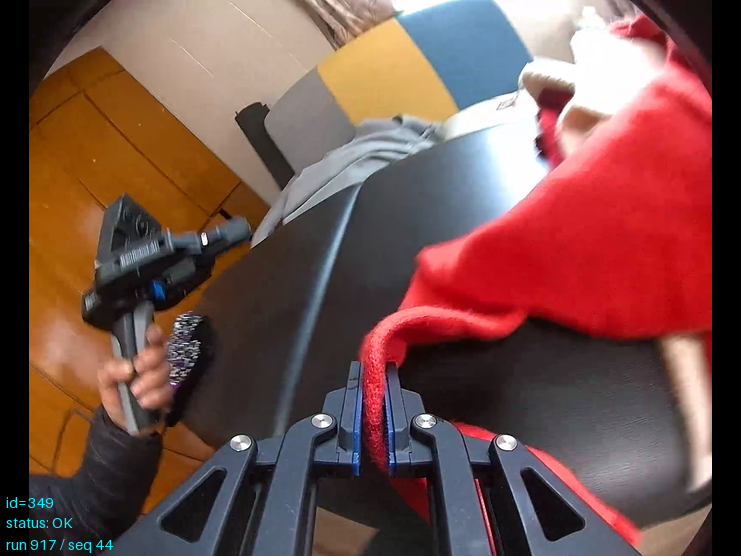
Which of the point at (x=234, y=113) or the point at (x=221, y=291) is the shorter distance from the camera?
point at (x=221, y=291)
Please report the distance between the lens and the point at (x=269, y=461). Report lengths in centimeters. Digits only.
5.9
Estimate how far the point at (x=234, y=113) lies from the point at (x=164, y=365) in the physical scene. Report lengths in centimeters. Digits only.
149.7
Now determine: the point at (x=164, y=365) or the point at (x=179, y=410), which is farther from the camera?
point at (x=179, y=410)
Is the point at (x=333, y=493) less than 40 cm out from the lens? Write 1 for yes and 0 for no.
1
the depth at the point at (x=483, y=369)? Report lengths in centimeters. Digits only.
16.5
